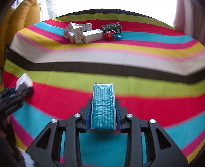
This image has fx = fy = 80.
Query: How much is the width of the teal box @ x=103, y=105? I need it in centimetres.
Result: 3 cm
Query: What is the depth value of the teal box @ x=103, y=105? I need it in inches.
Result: 4 in
